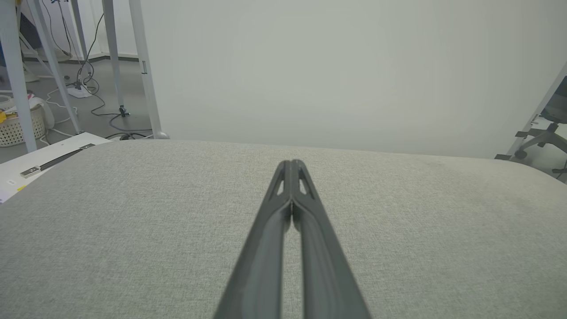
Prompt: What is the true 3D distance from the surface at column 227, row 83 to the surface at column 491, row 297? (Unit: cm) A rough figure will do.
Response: 60

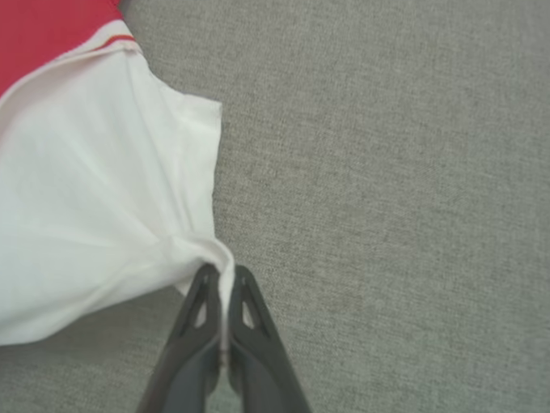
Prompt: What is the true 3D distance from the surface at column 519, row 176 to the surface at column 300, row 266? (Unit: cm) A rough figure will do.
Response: 10

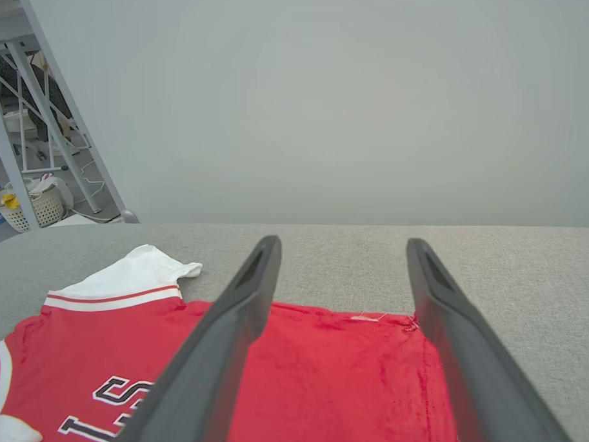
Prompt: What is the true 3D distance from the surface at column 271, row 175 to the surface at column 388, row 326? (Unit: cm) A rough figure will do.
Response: 44

